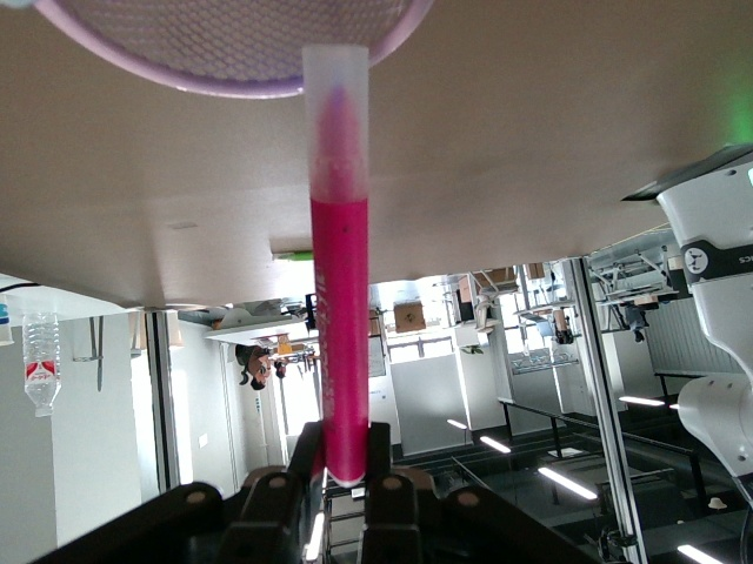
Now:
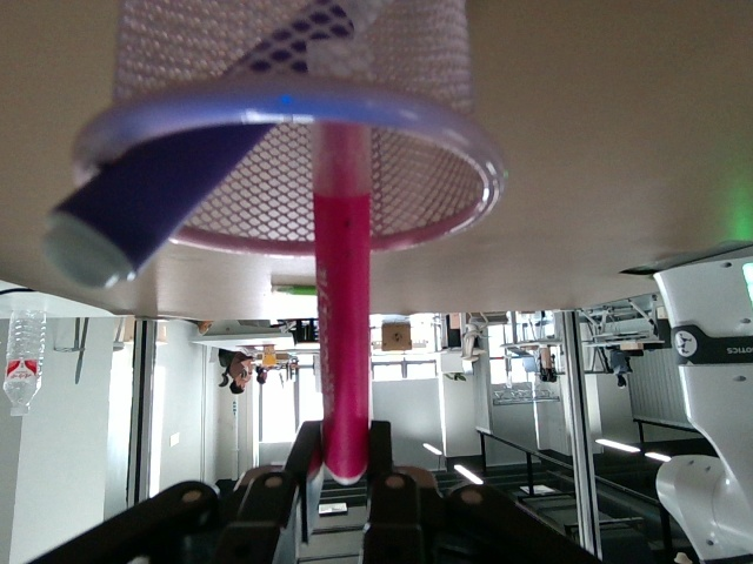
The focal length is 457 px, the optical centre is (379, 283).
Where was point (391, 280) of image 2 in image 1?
[391, 234]
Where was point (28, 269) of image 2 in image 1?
[29, 256]
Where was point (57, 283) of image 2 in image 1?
[59, 273]
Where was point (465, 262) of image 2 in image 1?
[462, 202]
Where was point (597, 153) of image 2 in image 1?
[578, 33]
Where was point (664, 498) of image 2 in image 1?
[689, 426]
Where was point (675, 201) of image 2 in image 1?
[669, 94]
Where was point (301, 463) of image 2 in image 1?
on the gripper
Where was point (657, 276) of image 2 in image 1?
[660, 197]
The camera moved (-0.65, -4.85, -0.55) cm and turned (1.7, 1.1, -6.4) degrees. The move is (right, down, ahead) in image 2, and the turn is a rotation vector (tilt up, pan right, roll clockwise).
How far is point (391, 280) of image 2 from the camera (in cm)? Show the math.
Same point in image 1: (391, 234)
Lens distortion: small
Without the rotation = (391, 234) rotated by (-1.7, -1.1, 6.4) degrees = (387, 249)
Shift in y = 249 - 280 = -31 px
Pixels from centre = 249 - 283 = -34 px
Depth = (focal length × move down - pixels from centre × move ahead) / shift = (457 × (-4.85) - (-34) × (-0.55)) / (-31) = (-2216.45 - 18.7) / (-31) = -2235.15 / (-31) = 72.1 cm
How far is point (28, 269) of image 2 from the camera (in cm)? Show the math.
Same point in image 1: (29, 256)
Lens distortion: small
Without the rotation = (29, 256) rotated by (-1.7, -1.1, 6.4) degrees = (20, 229)
Shift in y = 229 - 269 = -40 px
Pixels from centre = 229 - 283 = -54 px
Depth = (focal length × move down - pixels from centre × move ahead) / shift = (457 × (-4.85) - (-54) × (-0.55)) / (-40) = (-2216.45 - 29.7) / (-40) = -2246.15 / (-40) = 56.2 cm
